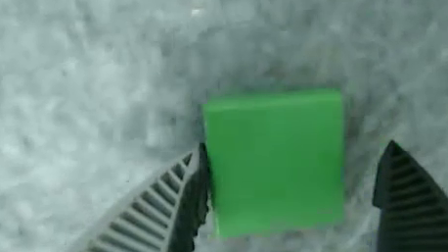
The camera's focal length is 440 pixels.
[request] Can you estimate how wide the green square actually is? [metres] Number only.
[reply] 0.033
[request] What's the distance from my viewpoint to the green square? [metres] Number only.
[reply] 0.110
